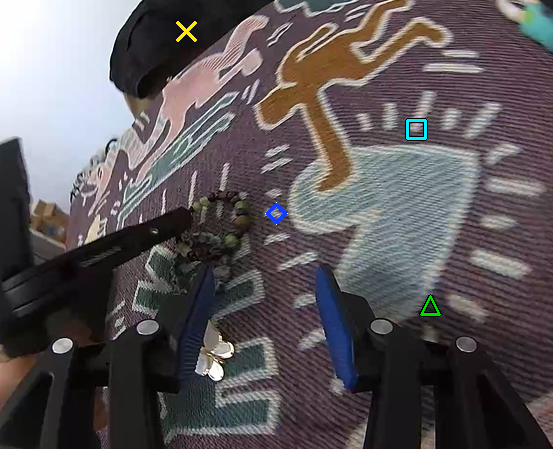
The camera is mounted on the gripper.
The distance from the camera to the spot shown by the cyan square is 15.1 centimetres.
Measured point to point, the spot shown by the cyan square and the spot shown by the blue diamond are 10.4 centimetres apart.
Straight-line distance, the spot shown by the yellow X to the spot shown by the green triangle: 64.7 centimetres.
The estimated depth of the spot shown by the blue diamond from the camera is 19.5 centimetres.
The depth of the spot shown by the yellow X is 50.8 centimetres.
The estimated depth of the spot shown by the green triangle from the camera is 11.4 centimetres.
